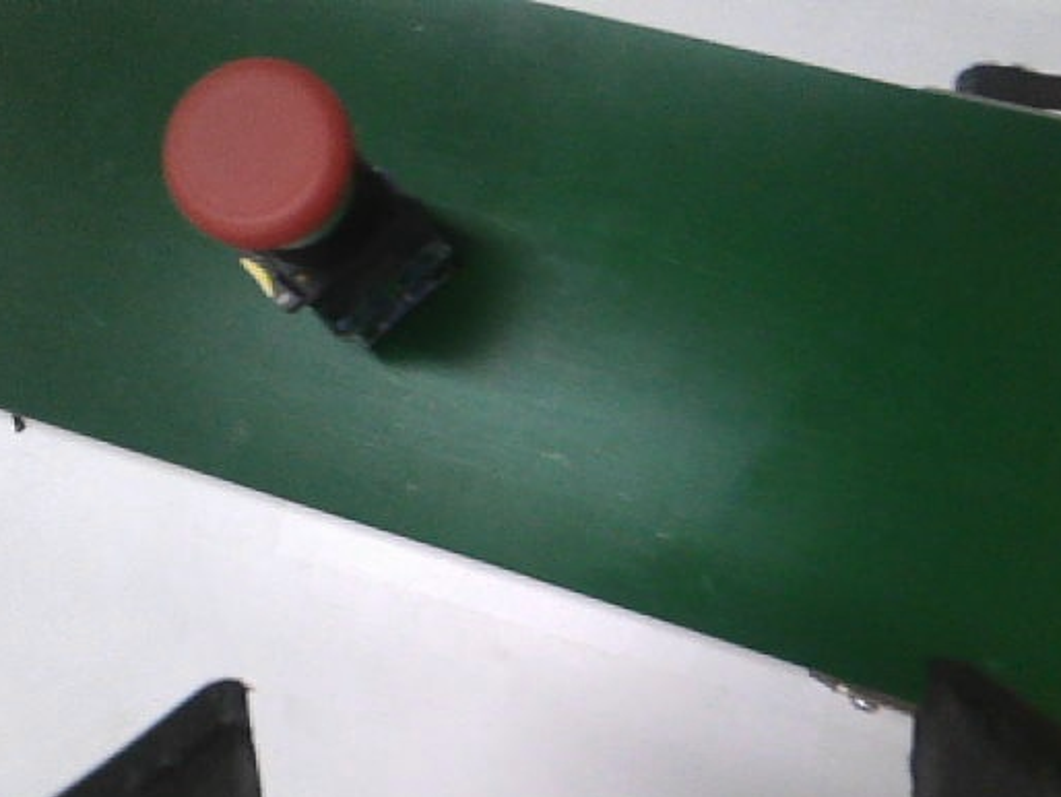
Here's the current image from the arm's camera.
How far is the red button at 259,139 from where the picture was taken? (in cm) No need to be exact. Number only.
19
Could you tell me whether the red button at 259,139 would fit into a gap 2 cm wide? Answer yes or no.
no
